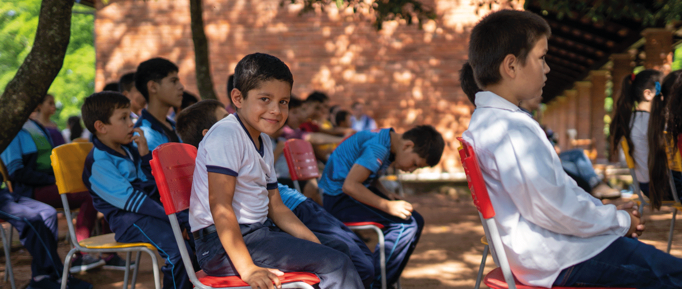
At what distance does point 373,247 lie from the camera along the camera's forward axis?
4777mm

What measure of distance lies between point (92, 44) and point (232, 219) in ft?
109

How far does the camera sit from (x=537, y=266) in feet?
5.02

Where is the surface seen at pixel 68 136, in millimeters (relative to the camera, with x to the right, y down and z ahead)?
(-6130, -175, 11141)

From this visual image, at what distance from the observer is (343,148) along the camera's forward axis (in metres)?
3.41

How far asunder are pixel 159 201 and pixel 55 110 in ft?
13.3

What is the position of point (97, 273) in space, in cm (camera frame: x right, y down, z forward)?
(-199, 106, 406)

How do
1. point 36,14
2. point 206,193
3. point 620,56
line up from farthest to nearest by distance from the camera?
point 36,14 → point 620,56 → point 206,193

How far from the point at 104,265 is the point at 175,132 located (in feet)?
5.03

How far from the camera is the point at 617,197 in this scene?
21.7 ft

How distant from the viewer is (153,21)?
33.7ft

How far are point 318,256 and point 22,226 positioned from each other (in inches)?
97.5

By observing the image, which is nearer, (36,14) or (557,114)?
(36,14)

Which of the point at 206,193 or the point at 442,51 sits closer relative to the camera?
the point at 206,193

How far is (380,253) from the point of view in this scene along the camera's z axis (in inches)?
115

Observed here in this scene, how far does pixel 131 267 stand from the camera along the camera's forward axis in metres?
4.05

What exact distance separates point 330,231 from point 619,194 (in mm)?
5610

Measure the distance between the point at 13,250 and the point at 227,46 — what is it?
20.6 ft

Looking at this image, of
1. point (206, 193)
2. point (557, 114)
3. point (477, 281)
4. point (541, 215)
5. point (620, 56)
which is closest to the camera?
point (541, 215)

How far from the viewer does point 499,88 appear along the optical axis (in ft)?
5.55

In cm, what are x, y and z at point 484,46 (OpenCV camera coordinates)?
(48, -33, 167)

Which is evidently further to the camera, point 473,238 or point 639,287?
point 473,238

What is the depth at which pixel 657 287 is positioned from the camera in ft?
4.84
